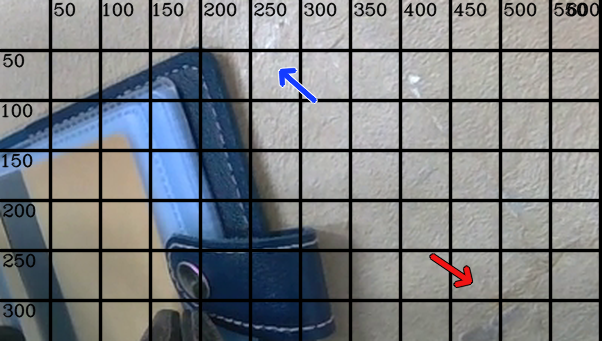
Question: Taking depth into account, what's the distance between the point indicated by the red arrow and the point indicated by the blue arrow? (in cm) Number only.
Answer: 5.5

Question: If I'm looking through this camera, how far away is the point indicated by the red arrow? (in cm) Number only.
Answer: 12.9

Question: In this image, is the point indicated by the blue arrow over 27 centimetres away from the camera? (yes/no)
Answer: no

